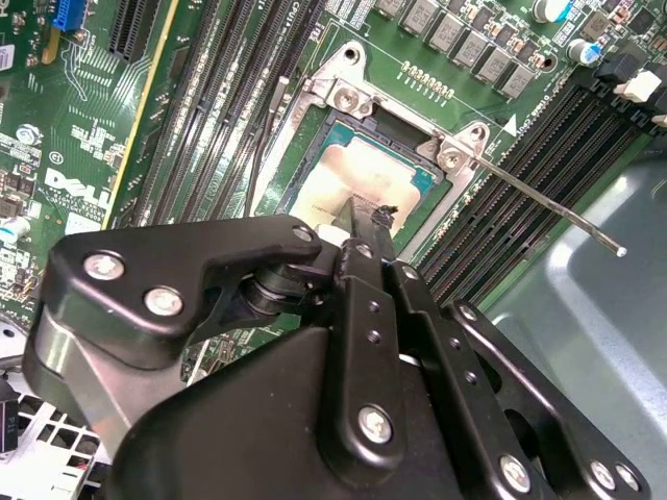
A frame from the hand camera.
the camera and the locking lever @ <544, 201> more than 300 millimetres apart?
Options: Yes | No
No
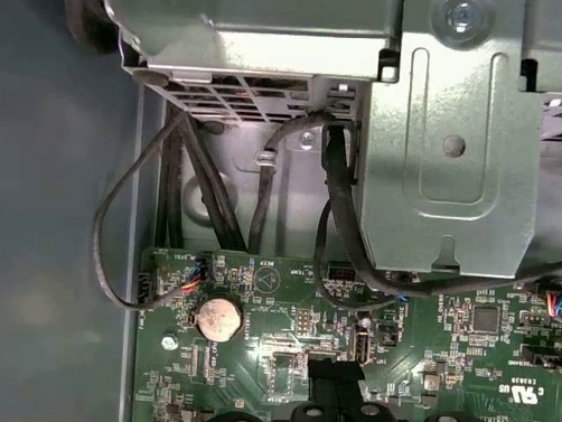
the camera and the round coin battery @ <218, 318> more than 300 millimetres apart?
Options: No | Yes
No
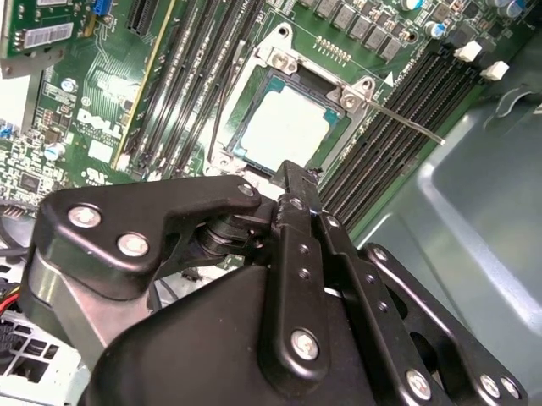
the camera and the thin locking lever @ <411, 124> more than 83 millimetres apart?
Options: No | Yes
Yes
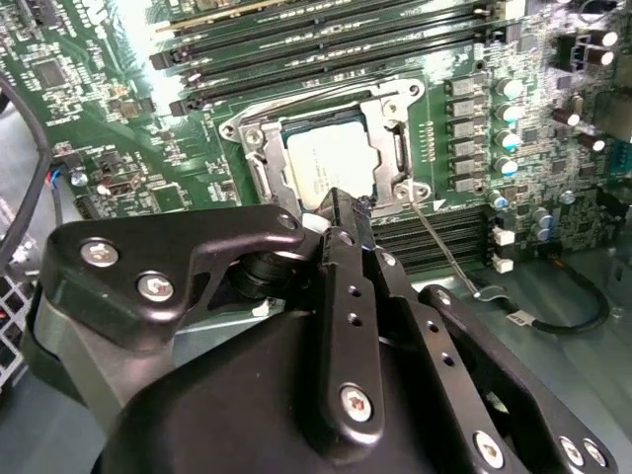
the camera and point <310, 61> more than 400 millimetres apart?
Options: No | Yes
No
